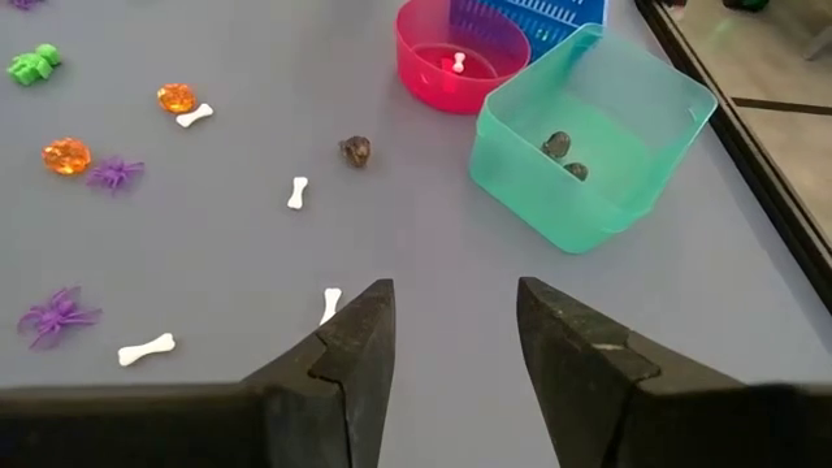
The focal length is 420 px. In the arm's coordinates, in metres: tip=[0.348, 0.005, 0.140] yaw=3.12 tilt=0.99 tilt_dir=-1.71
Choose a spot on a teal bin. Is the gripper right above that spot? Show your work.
Teal bin: pixel (592, 137)
Spot straight below the gripper: (387, 421)
Error right in the picture ≈ 0.177 m
Error up in the picture ≈ 0.247 m
Picture right, in the arm's axes = (cos(yaw), sin(yaw)) = (cos(3.12), sin(3.12)) = (-1.000, 0.022)
Picture up, in the arm's axes = (-sin(yaw), cos(yaw)) = (-0.022, -1.000)
Move = error right × picture right + error up × picture up = 0.177 × (-1.000, 0.022) + 0.247 × (-0.022, -1.000) = (-0.182, -0.243) m
Goal = tip + move = (0.348, 0.005) + (-0.182, -0.243) = (0.166, -0.238) m
Length of the move = √((-0.182)² + (-0.243)²) = 0.304 m
Lined up (within 0.02 m)? 0.304 ≥ 0.02, so no
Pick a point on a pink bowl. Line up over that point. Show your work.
Pink bowl: pixel (463, 59)
Spot straight below the gripper: (387, 421)
Error right in the picture ≈ 0.056 m
Error up in the picture ≈ 0.317 m
Picture right, in the arm's axes = (cos(yaw), sin(yaw)) = (cos(3.12), sin(3.12)) = (-1.000, 0.022)
Picture up, in the arm's axes = (-sin(yaw), cos(yaw)) = (-0.022, -1.000)
Move = error right × picture right + error up × picture up = 0.056 × (-1.000, 0.022) + 0.317 × (-0.022, -1.000) = (-0.063, -0.316) m
Goal = tip + move = (0.348, 0.005) + (-0.063, -0.316) = (0.285, -0.311) m
Length of the move = √((-0.063)² + (-0.316)²) = 0.322 m
Lined up to begin with (within 0.02 m)? 0.322 ≥ 0.02, so no
